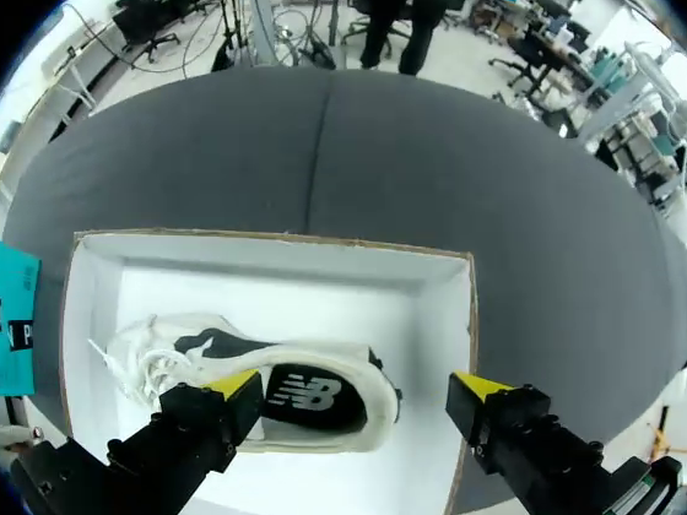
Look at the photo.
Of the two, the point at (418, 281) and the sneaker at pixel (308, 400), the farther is the point at (418, 281).
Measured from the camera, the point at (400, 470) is 20 cm away.
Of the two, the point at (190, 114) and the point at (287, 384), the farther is the point at (190, 114).
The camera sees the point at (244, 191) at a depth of 29 cm.
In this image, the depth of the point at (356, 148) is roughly 31 cm.
